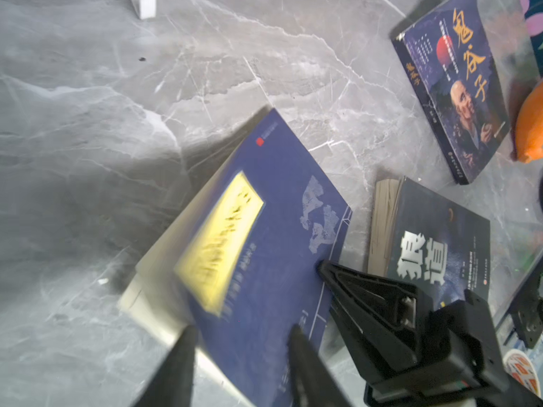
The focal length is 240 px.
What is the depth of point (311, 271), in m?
0.20
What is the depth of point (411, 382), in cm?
15.8
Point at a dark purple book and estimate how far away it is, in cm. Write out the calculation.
Pixel: (442, 49)
Edge pixels: (432, 10), (496, 149)
Span in the image = √((496 - 432)² + (149 - 10)²) = 153 px
Physical span ≈ 20.8 cm
Depth = focal length × physical span / span in the image = 240 × 20.8 / 153 = 32.6 cm
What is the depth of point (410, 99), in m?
0.31
